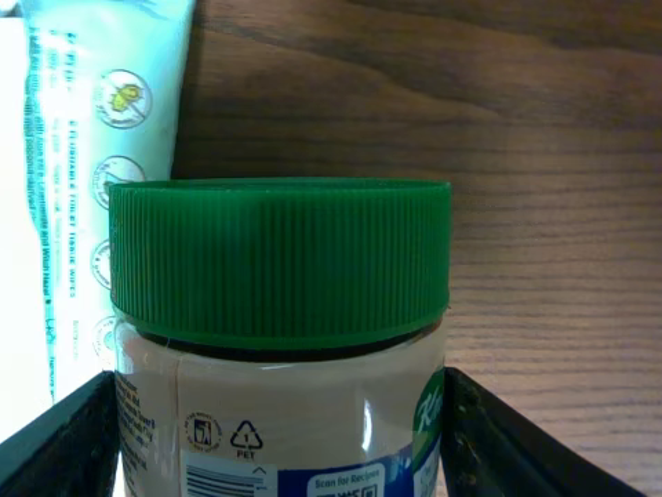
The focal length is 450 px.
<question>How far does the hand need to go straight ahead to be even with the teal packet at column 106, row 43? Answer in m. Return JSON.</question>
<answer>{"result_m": 0.035}</answer>
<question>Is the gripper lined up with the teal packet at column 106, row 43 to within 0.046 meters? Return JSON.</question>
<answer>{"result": false}</answer>
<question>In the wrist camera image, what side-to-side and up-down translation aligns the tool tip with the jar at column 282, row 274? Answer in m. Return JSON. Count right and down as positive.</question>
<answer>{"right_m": 0.002, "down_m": -0.041}</answer>
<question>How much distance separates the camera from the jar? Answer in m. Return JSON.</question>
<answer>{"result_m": 0.063}</answer>
